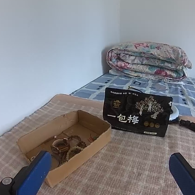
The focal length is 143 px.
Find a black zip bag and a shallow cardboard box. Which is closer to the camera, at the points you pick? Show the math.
Black zip bag: at (136, 114), depth: about 49.3 cm
Shallow cardboard box: at (84, 150), depth: about 35.0 cm
Comparison: 35.0 < 49.3
Answer: shallow cardboard box
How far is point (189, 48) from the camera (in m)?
1.326
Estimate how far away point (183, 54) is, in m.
0.997
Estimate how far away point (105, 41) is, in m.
1.224
